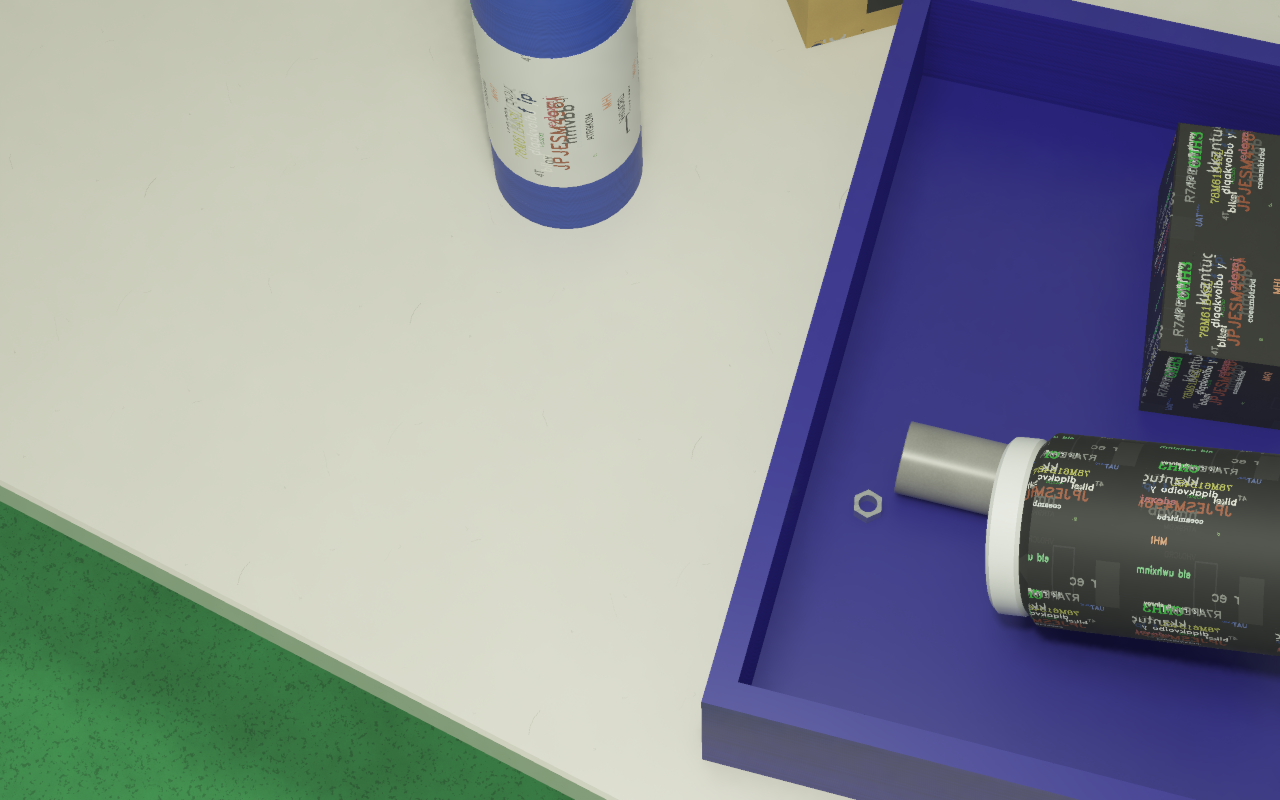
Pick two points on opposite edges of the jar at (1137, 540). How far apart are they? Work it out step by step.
Real span ≈ 8.5 cm
Edge pixels: (1128, 636), (1147, 441)
Span in the image = sqrt((1147 - 1128)^2 + (636 - 441)^2) = 196 px
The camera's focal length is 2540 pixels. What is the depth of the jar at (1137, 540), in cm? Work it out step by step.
Depth = focal length * real span / span in the image = 2540 * 8.5 / 196 = 110.2 cm
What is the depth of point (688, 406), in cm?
123.7
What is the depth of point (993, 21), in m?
1.260
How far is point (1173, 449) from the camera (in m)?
1.100
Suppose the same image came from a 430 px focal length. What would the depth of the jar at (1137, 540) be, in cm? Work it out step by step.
Depth = focal length * real span / span in the image = 430 * 8.5 / 196 = 18.6 cm
